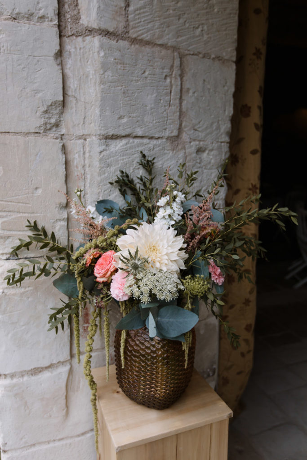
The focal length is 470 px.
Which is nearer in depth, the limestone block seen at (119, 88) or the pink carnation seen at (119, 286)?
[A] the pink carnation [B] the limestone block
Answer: A
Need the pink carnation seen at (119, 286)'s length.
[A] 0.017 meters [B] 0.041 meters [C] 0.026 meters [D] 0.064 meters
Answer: D
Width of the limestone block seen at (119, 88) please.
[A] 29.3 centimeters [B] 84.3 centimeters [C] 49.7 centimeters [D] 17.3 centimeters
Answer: A
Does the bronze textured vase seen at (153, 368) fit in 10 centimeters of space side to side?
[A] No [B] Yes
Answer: A
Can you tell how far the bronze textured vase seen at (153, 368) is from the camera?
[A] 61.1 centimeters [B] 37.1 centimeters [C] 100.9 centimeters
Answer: C
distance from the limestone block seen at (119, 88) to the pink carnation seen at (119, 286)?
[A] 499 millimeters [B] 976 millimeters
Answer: A
